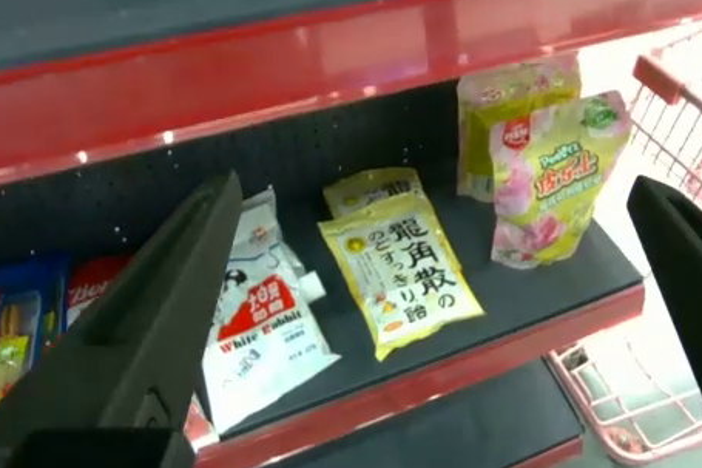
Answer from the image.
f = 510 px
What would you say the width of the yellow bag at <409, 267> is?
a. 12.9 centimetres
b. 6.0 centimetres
a.
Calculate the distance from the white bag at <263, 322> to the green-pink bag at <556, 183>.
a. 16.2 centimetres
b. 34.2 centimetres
b.
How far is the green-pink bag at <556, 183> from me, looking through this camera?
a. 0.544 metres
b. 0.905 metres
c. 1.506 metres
a.
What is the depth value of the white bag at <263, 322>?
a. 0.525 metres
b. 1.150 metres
a.
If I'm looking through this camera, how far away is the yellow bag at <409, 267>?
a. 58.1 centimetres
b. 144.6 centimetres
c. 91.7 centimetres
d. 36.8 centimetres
a.
